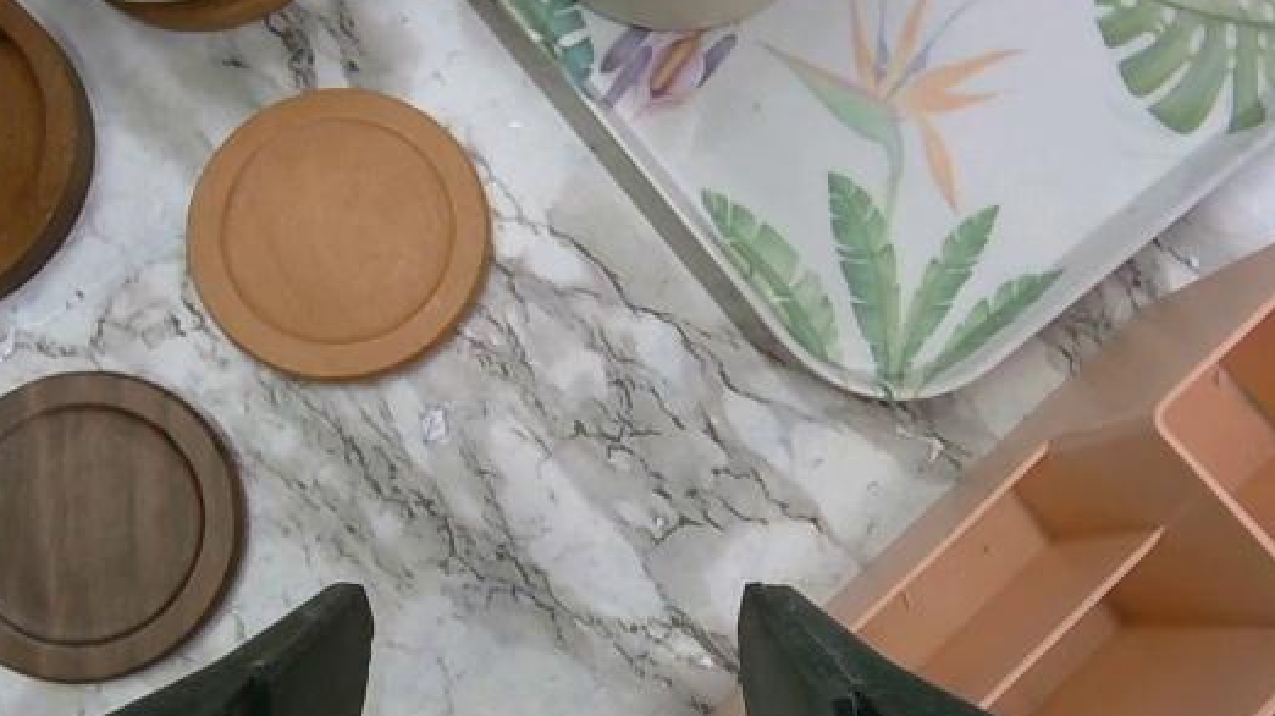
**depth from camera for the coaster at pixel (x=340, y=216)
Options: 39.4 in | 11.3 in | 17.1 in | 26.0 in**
11.3 in

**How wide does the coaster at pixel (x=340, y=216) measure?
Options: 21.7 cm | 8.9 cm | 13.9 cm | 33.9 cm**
8.9 cm

